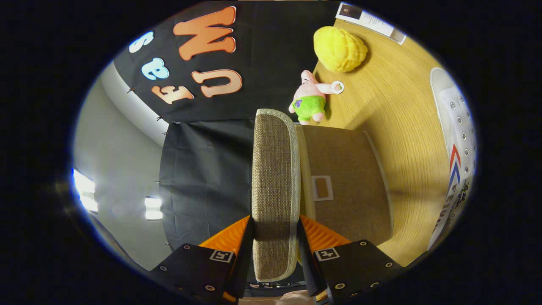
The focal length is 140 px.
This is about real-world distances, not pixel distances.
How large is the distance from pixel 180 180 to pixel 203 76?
0.994 meters

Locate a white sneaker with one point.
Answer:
(457, 139)

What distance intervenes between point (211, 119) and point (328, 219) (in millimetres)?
1286

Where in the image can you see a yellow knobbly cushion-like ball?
(340,48)

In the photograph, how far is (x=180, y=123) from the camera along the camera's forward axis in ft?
3.721

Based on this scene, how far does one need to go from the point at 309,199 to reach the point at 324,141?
10.6 cm

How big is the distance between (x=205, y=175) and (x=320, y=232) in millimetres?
1123

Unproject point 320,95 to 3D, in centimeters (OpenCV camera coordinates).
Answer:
(14.7, -23.6, 39.4)

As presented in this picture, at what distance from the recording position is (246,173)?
40.28 inches

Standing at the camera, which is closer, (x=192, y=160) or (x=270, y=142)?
(x=270, y=142)

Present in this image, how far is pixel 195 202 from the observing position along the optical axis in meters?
0.986

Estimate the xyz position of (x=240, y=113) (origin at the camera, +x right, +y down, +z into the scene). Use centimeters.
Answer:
(-28.4, -41.5, 105.4)

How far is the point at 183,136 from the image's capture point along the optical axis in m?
1.110

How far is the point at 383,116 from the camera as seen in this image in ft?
0.663

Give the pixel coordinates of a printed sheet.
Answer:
(369, 16)

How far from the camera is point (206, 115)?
106.4cm

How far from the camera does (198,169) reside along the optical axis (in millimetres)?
1045

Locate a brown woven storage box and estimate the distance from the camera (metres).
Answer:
[347, 182], 0.179 metres

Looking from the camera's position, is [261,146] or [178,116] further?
[178,116]

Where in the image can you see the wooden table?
[394, 106]

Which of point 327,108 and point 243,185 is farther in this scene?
point 243,185

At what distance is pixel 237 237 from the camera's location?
9.1cm
